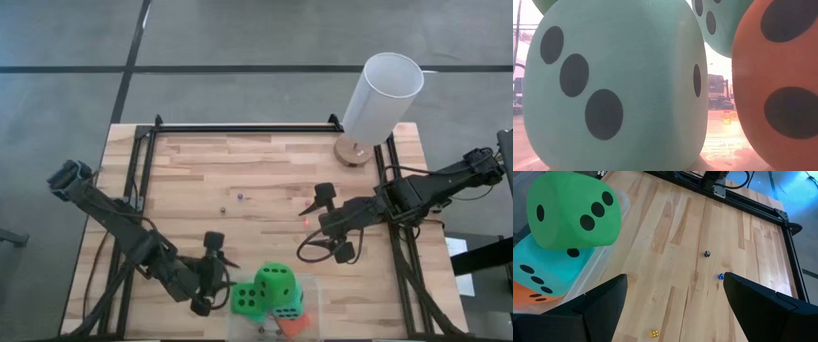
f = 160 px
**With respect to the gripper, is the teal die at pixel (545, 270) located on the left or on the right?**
left

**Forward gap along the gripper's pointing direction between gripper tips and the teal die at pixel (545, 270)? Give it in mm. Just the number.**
68

